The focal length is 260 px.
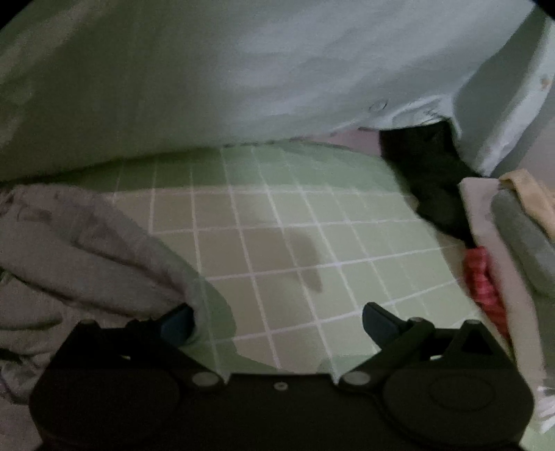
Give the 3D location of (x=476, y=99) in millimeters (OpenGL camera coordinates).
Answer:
(301, 223, -278)

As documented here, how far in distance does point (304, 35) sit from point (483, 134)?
0.985 ft

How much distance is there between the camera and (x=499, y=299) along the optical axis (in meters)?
0.226

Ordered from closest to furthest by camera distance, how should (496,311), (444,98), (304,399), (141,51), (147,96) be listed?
(304,399)
(141,51)
(147,96)
(496,311)
(444,98)

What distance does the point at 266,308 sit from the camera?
0.600 feet

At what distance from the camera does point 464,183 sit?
0.275m

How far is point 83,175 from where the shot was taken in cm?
21.0

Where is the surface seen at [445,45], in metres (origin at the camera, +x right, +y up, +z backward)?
(0.198, 0.241, -0.204)

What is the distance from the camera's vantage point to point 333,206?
27.6 cm

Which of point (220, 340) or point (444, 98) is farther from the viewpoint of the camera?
point (444, 98)

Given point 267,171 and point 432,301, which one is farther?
point 267,171

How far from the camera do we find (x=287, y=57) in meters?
0.196

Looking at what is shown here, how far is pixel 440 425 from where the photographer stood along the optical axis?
1.38 inches

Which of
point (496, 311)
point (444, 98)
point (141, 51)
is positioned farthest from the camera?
point (444, 98)

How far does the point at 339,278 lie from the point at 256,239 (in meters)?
0.078

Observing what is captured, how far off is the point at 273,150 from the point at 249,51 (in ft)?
0.485

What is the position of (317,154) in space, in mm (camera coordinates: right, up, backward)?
(45, 118, -339)

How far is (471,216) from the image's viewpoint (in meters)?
0.270

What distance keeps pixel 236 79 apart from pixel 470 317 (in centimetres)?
34.6

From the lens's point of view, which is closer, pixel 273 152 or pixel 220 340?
pixel 220 340

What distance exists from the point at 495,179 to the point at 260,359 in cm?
33.6

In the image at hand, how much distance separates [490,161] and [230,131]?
35.9cm

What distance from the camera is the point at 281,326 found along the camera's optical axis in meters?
0.177
